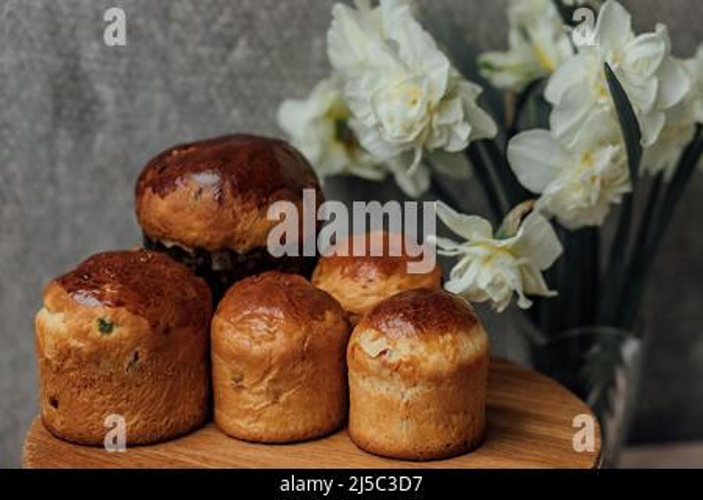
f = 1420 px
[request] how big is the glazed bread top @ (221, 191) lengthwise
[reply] Around 9.7 centimetres long.
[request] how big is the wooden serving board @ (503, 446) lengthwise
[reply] Around 29.3 centimetres long.
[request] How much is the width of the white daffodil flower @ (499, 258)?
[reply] 6.3 centimetres or so.
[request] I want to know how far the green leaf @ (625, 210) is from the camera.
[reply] I'd say 87.5 centimetres.
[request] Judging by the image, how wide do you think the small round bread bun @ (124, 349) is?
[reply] The small round bread bun @ (124, 349): about 9.0 centimetres.
